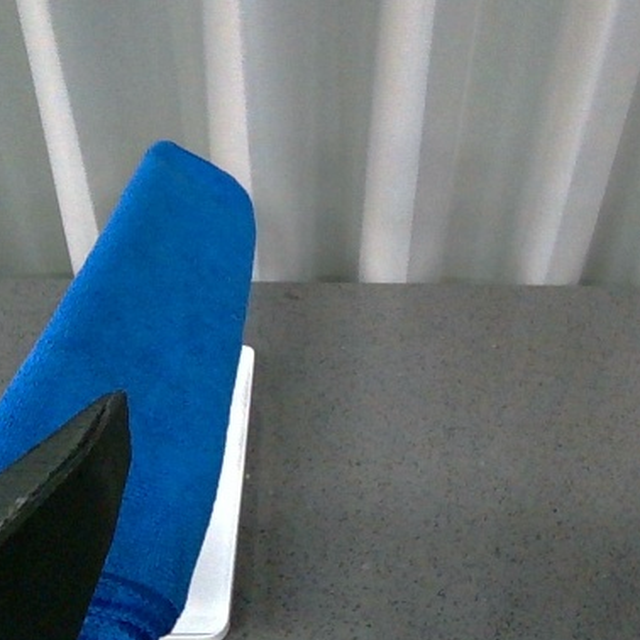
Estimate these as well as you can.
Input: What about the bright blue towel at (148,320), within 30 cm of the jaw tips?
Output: yes
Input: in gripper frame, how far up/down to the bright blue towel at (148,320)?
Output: 8.8 cm down
